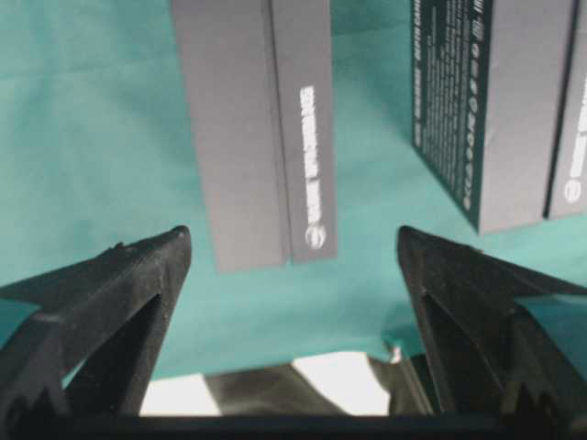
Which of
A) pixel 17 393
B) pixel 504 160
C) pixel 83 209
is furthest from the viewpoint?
pixel 83 209

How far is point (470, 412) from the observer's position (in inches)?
4.76

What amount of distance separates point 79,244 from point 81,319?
26.1 centimetres

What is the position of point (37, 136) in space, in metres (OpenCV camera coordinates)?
(-0.130, -0.042, 0.307)

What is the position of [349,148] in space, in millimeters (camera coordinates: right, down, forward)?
(39, -40, 343)

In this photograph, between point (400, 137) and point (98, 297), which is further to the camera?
point (400, 137)

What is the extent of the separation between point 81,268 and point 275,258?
0.141m

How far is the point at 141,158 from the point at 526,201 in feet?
0.657

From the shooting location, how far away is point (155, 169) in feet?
1.082

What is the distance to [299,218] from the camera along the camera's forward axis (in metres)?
0.249

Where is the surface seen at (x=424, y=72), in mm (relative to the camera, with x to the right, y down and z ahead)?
(73, -74, 302)

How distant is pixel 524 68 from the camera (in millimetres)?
231

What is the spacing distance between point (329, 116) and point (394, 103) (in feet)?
0.386

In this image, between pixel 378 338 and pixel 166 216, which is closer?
pixel 166 216

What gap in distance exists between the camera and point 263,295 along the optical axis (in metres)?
0.394

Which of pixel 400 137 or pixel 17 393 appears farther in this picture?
pixel 400 137

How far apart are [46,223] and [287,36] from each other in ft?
0.662

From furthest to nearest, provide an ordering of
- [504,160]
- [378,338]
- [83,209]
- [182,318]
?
1. [378,338]
2. [182,318]
3. [83,209]
4. [504,160]

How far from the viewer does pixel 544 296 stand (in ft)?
0.333

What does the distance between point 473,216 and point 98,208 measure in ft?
0.677

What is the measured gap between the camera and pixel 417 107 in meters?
0.322

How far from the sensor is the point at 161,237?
0.490ft

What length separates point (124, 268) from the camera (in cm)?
12.4
